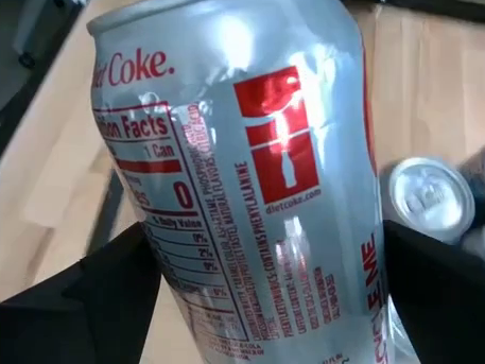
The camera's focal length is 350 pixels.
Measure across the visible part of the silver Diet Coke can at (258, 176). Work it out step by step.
Actual size ≈ 5.4 cm
Edge pixels: (131, 191), (373, 163)
Size in the image = √((373 - 131)² + (191 - 163)²) = 244 px
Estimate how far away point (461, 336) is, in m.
0.069
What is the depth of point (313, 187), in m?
0.068
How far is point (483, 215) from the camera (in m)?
0.220
